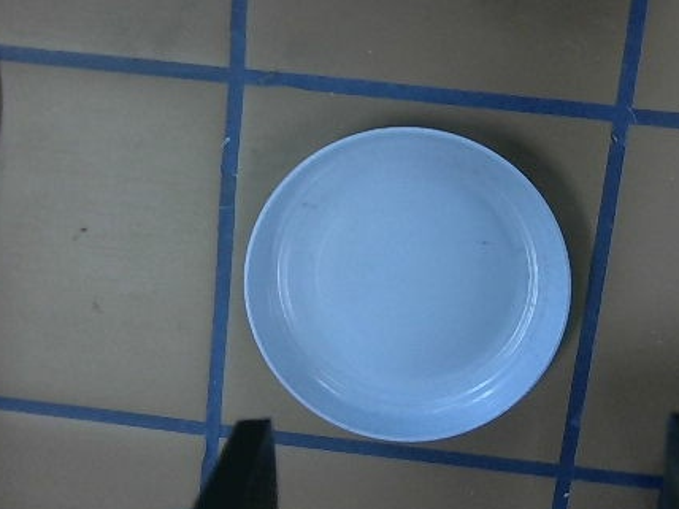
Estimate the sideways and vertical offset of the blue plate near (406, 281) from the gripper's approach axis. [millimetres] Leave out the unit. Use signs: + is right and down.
-17, 44
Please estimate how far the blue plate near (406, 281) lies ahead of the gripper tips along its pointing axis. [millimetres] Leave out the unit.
314
